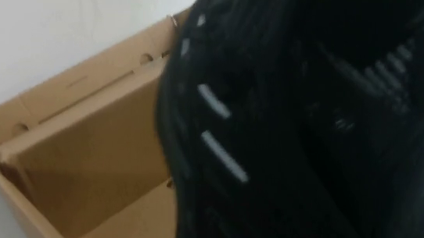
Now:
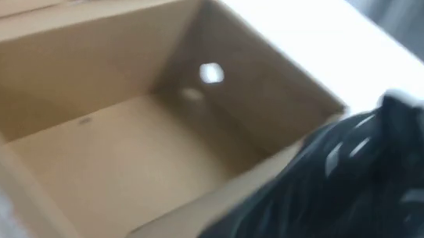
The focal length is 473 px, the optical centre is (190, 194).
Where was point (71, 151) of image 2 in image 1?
[157, 222]
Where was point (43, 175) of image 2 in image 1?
out of view
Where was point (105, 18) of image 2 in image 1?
[158, 76]
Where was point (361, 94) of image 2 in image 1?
out of view
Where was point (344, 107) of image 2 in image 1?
out of view
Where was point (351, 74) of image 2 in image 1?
out of view
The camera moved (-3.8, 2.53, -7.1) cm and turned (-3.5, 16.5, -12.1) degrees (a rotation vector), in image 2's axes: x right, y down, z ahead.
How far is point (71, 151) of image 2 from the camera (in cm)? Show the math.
Same point in image 1: (157, 222)
Lens distortion: small
Without the rotation = (157, 222) rotated by (3.5, -16.5, 12.1) degrees = (12, 171)
Parallax in x = 12 - 71 = -59 px
Pixels from centre = 12 - 190 = -178 px
Depth = (focal length · move right - pixels from centre · move ahead) / parallax = (473 · (-3.8) - (-178) · (-7.1)) / (-59) = (-1797.4 - 1263.8) / (-59) = -3061.2 / (-59) = 51.9 cm
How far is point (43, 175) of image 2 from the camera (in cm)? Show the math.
Same point in image 1: out of view, so can't triangulate
Depth ≈ 48.3 cm
